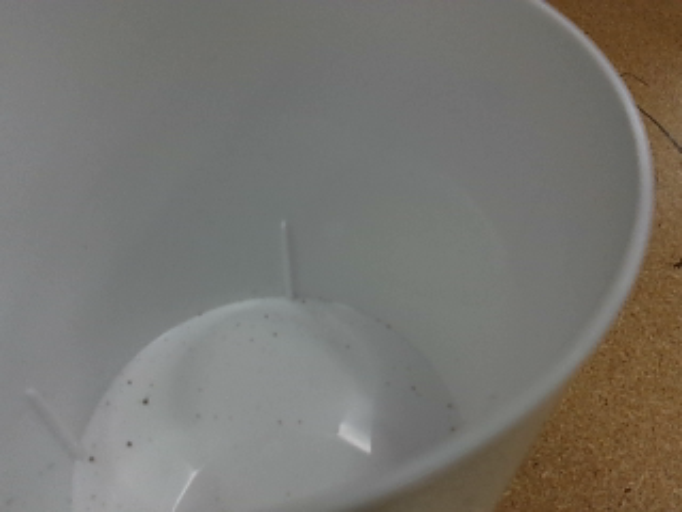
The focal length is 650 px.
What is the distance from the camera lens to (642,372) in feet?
0.955

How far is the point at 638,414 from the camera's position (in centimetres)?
27.8

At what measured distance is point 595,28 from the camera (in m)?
0.473

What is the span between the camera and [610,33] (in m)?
0.468

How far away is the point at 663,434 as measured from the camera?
0.272m

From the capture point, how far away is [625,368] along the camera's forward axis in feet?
0.960

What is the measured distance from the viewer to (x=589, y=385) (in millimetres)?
286
